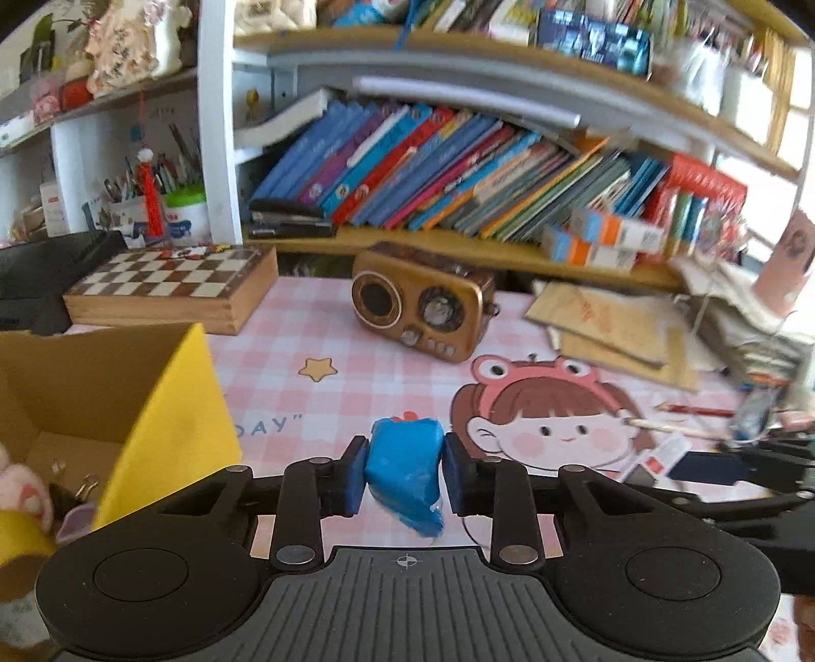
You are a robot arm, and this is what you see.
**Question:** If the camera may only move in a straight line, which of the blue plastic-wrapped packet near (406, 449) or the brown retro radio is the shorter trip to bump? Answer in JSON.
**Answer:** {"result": "the blue plastic-wrapped packet"}

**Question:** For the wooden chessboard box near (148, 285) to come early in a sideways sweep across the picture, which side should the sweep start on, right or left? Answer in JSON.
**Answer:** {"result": "left"}

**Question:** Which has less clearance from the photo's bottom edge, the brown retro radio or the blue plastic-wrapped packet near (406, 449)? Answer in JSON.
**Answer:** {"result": "the blue plastic-wrapped packet"}

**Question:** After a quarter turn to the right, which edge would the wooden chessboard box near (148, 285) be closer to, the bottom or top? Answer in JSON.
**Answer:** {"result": "top"}

